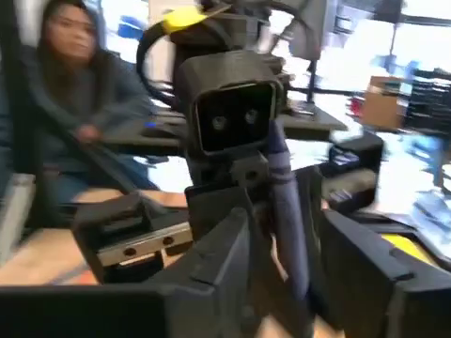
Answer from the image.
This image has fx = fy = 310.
Input: Give the along-axis distance from the fingertip plane to the grey-blue crayon.
Output: 4.4 cm
